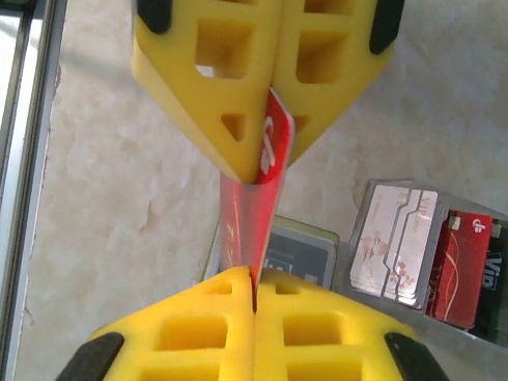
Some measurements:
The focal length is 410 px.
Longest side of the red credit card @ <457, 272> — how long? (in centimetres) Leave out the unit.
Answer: 8.7
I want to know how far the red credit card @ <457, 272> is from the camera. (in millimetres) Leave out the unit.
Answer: 312
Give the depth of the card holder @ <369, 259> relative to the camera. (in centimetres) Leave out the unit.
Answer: 33.8
